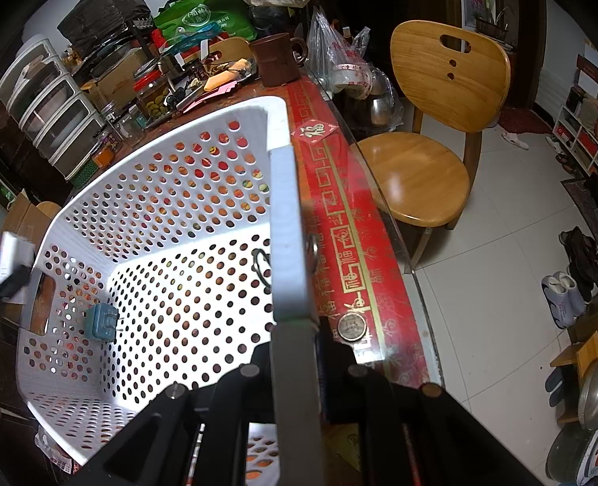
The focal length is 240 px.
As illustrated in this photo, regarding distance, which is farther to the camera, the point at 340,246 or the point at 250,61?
the point at 250,61

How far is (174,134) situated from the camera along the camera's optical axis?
0.490 feet

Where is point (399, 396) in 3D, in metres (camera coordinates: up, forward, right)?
(-0.051, 0.065, 0.034)

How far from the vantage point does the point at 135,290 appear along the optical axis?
0.23 m

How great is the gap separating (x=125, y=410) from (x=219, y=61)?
1144 mm

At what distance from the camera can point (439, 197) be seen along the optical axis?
24.96 inches

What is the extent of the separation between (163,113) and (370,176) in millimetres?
601

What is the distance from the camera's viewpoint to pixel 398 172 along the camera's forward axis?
71.7 cm

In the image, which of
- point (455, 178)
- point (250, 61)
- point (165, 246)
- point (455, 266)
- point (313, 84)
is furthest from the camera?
point (455, 266)

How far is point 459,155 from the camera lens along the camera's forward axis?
1215mm

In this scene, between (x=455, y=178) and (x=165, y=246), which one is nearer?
(x=165, y=246)

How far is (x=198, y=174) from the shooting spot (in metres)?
0.18

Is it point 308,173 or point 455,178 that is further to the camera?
point 455,178

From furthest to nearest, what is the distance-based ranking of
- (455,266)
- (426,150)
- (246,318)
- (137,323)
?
(455,266)
(426,150)
(137,323)
(246,318)

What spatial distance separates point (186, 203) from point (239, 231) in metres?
0.06

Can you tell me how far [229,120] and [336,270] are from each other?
0.14 meters

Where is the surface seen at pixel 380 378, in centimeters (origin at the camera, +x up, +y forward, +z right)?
(-4.6, 7.0, 2.8)

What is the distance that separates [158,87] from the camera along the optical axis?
476 mm

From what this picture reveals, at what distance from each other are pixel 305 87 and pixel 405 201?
0.42 meters

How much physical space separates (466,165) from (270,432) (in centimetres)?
91.3

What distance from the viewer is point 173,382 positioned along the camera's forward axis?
0.17 meters

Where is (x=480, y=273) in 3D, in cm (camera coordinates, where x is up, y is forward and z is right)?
(-12.1, 86.3, 81.2)

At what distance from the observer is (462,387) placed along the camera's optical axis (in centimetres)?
65.5
